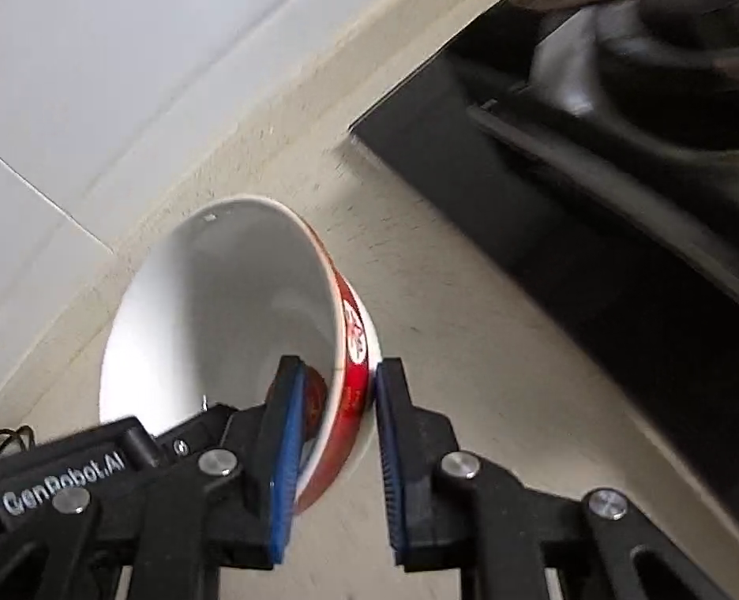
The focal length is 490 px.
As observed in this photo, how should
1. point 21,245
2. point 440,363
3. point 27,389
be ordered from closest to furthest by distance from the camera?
point 440,363 < point 21,245 < point 27,389

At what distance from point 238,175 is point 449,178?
184mm

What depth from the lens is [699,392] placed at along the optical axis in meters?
0.131

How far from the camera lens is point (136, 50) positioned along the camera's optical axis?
0.278m

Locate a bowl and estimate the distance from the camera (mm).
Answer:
(225, 309), 169 mm

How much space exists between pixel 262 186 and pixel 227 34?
12.0cm

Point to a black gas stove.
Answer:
[691, 88]

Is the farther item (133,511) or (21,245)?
(21,245)

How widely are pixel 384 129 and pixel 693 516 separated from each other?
27.5cm

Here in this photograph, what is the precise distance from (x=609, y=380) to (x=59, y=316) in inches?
16.86

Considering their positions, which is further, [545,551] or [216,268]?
[216,268]

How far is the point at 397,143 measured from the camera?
0.288 m

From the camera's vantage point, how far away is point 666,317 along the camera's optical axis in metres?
0.150

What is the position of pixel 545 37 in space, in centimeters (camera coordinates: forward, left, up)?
(18.5, -8.1, 11.6)

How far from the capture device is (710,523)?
0.369 feet

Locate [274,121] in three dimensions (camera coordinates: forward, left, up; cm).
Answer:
(34.6, 7.2, 13.5)

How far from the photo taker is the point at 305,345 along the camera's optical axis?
0.161 m

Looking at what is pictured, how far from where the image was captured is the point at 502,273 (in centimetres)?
20.8

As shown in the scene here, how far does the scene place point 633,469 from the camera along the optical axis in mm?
139
